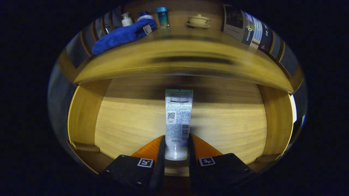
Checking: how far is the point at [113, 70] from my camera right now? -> 10.3 cm
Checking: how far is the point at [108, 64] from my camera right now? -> 11.5 cm
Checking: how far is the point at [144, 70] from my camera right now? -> 9.6 cm
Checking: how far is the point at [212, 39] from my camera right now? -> 13.9 cm
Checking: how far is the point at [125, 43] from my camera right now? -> 14.7 cm
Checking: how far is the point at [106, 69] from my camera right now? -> 10.8 cm
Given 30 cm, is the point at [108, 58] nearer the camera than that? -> yes
